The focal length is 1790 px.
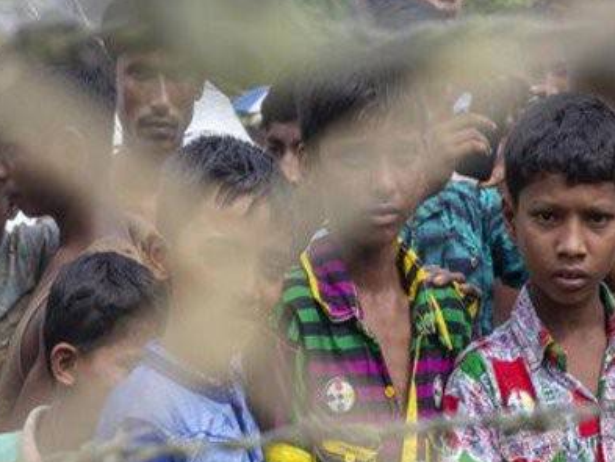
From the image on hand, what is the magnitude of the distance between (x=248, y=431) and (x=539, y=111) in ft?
2.13

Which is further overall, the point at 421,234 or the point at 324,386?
the point at 421,234

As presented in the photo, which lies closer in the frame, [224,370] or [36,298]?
[224,370]

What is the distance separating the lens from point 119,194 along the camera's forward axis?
2854 millimetres

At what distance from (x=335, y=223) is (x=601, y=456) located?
1.70 feet

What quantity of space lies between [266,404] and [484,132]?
2.42 ft

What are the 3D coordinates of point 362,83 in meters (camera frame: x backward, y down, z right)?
(-2.36, -0.19, 0.07)

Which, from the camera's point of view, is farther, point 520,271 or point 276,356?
point 520,271

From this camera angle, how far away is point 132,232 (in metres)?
2.79

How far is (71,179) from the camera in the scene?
2353 millimetres

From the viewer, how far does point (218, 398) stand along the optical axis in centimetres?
224

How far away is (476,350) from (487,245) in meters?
0.48

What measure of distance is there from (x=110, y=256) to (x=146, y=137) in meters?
0.34

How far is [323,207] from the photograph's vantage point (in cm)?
256

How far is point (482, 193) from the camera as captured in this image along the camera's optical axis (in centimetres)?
289

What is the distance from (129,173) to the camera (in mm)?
2846

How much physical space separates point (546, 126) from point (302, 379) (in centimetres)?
49

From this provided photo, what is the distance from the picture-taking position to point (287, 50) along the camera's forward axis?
98 centimetres

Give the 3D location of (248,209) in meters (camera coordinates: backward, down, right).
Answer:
(-2.29, -0.03, -0.08)

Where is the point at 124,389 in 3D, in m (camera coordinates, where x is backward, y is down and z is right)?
(-2.25, 0.20, -0.23)

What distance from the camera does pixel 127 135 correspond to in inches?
111
